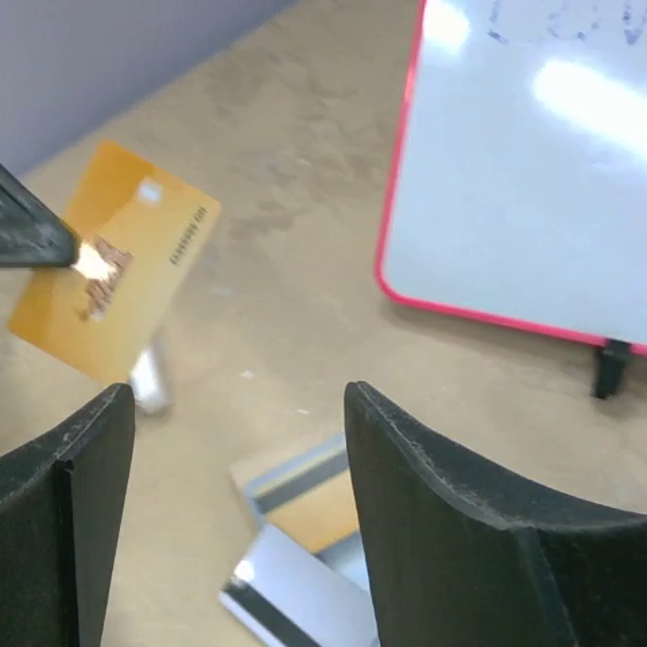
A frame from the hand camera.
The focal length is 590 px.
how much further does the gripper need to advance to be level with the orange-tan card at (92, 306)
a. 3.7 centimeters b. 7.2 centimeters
b. 7.2 centimeters
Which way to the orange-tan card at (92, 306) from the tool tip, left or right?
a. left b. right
a. left
